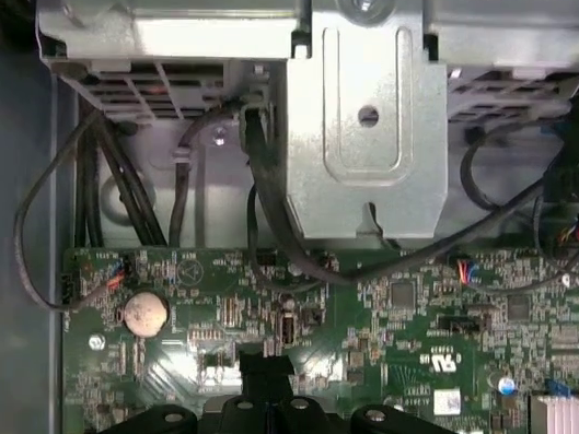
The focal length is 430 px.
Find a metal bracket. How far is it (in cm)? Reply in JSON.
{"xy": [366, 119], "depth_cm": 12.9}
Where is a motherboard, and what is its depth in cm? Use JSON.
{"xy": [458, 355], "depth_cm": 21.3}
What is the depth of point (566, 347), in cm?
21.4
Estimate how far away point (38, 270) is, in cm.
18.7
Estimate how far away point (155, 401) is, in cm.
20.8
